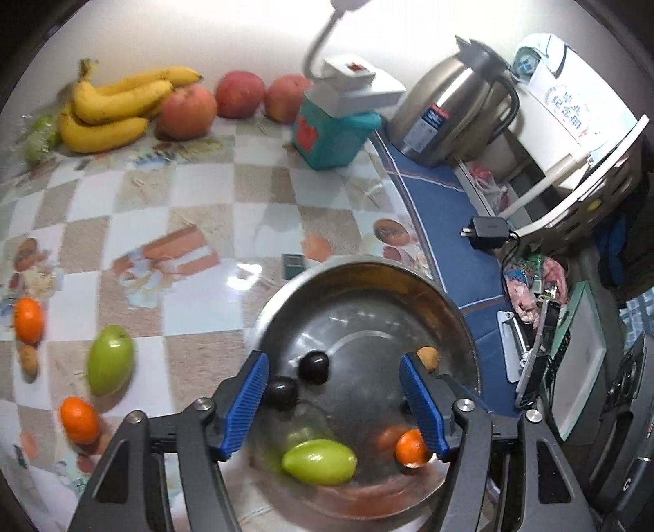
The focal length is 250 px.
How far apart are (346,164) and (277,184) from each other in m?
0.110

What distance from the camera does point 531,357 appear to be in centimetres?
25.8

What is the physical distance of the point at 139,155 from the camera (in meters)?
0.199

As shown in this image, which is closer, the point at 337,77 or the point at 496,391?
the point at 337,77

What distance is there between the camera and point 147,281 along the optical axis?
0.552 ft

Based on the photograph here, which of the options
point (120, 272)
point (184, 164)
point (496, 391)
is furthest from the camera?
point (496, 391)

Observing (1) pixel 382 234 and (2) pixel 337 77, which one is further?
(1) pixel 382 234

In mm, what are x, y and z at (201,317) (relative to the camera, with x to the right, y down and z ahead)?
(-102, 23, 178)

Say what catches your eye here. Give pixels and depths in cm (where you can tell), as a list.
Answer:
- teal box (330, 135): 24.1 cm
- green fruit (319, 460): 13.9 cm
- steel bowl (367, 266): 22.0 cm
- brown fruit (428, 358)
- steel kettle (453, 111): 30.2 cm
- charger (488, 231): 33.4 cm

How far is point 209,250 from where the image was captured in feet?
0.653

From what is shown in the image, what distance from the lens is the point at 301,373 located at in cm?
18.2

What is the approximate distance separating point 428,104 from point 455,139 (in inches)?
3.50

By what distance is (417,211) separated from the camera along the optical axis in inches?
13.12

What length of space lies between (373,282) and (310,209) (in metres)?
0.103

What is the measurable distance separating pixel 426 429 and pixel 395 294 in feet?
0.584

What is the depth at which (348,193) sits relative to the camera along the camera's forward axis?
29.1 centimetres

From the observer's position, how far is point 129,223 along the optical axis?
0.175m

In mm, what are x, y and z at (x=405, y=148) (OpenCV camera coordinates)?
(132, -249, 386)
